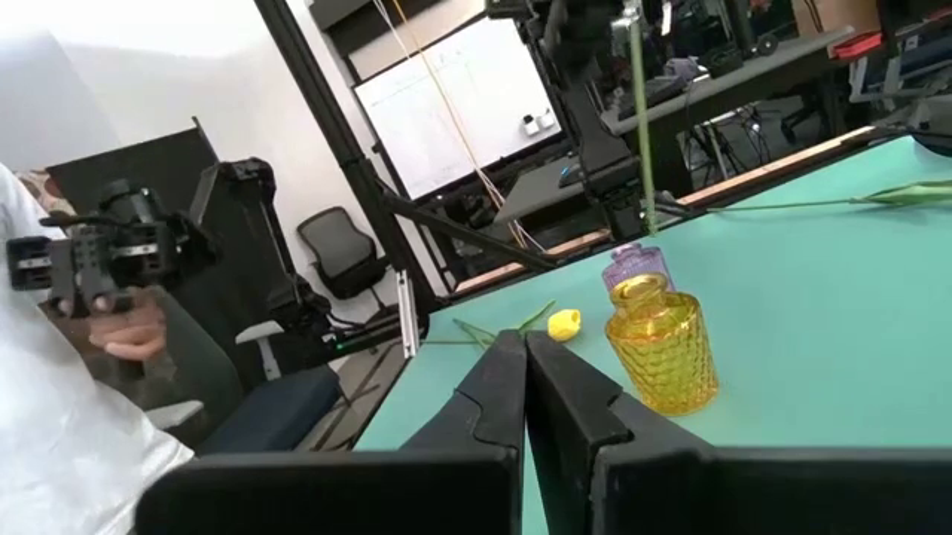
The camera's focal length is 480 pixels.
Can you see if the purple vase located at column 635, row 259 is left of the fingertips? Answer: No.
In which direction and by how much should the end effector translate sideways to align with the yellow vase located at column 656, row 332? Tell me briefly. Answer: Roughly 0.116 meters right for the yellow vase located at column 656, row 332.
How far is the yellow vase located at column 656, row 332 from where the picture was taken? Tell me briefly. Answer: 0.357 meters.
how far till the fingertips are even with the purple vase located at column 635, row 259
Tell me briefly. Answer: The purple vase located at column 635, row 259: 0.379 meters.
